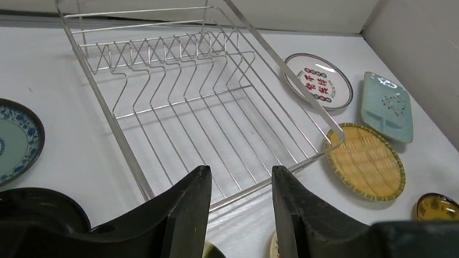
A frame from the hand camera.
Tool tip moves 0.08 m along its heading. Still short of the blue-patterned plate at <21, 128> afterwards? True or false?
true
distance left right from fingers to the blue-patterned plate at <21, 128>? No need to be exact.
Roughly 0.31 m to the left for the blue-patterned plate at <21, 128>.
